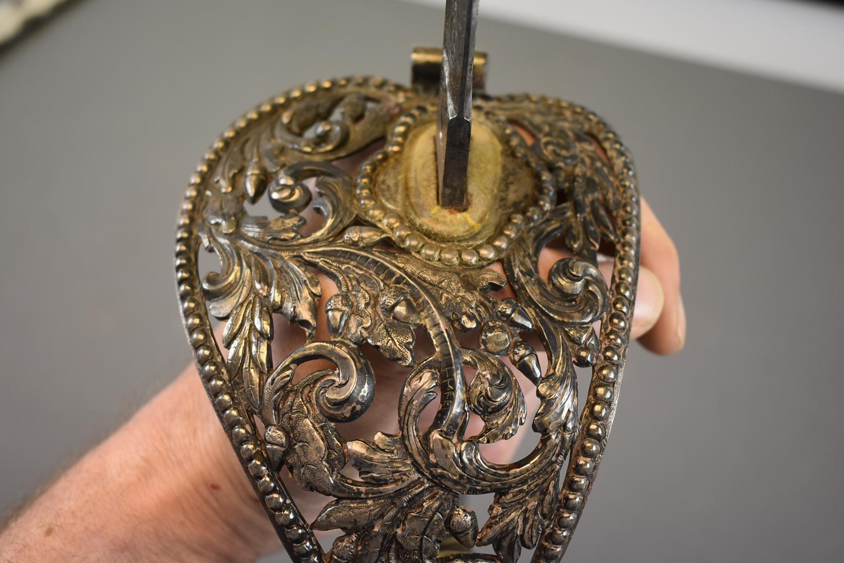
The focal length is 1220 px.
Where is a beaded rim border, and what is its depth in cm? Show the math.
Location: (454, 248)
Edges: (354, 188), (552, 205)
Span in pixels = √((552 - 354)² + (205 - 188)²) = 199 px
Actual span ≈ 4.6 cm
Distance from the camera = focal length · actual span / span in pixels = 1220 · 4.6 / 199 = 28.2 cm
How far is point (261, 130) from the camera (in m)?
0.313
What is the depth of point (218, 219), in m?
0.292
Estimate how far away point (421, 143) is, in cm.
29.8
